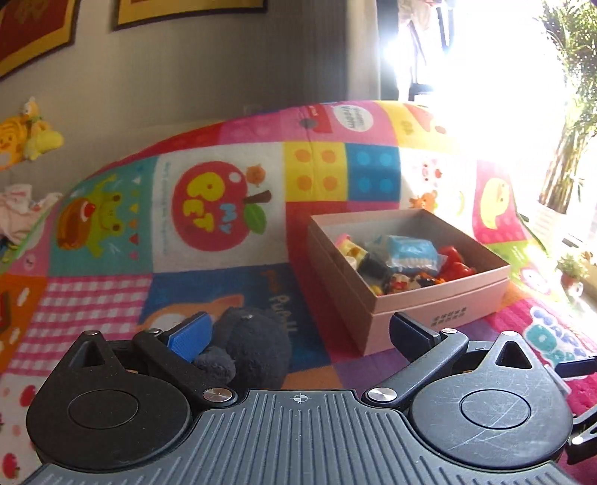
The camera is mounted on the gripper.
Prompt: which one is more distant pixel <127, 219> or the grey wall at <209, 71>
Response: grey wall at <209, 71>

Prompt: How far does the camera sit from pixel <129, 313> (millimetres)?
Response: 288

Prompt: How far back from the lens is pixel <103, 80> (millimetres)?
Response: 836

Prompt: How far into the scene is pixel <341, 36>, counting from the camera (millimetres)?
Response: 561

